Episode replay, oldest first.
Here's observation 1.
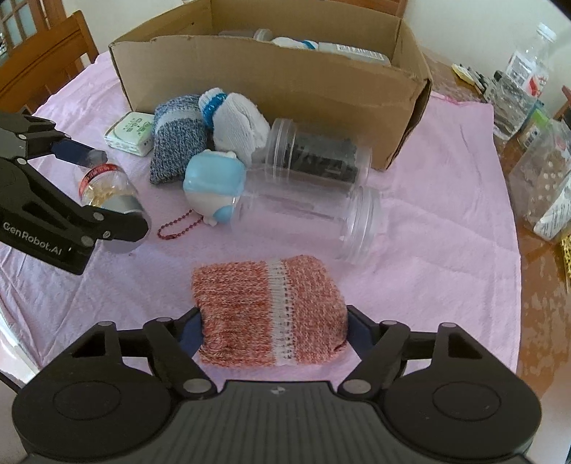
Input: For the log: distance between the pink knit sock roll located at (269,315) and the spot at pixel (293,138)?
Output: roughly 12.5 cm
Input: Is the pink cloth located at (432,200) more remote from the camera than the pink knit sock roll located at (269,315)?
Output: Yes
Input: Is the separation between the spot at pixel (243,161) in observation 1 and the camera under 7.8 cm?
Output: No
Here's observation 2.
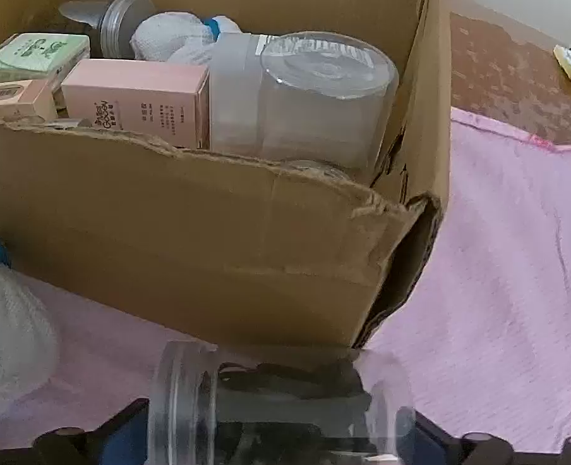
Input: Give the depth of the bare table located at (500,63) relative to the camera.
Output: About 39.6 cm from the camera.
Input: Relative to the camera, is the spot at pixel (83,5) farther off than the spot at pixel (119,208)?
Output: Yes
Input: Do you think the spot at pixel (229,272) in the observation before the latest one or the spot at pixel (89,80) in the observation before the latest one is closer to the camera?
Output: The spot at pixel (229,272) in the observation before the latest one is closer to the camera.
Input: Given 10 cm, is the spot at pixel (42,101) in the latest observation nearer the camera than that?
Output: No
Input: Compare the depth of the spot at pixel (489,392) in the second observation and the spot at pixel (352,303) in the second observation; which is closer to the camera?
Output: The spot at pixel (352,303) in the second observation sits closer.
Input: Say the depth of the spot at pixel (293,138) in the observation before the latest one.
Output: The depth is 18.6 cm.
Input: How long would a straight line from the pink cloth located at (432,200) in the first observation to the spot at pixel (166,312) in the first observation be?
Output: Looks like 24.3 cm.
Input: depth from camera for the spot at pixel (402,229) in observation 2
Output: The spot at pixel (402,229) in observation 2 sits about 10.3 cm away.
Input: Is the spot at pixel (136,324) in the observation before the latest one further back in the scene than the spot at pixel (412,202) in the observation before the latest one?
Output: No
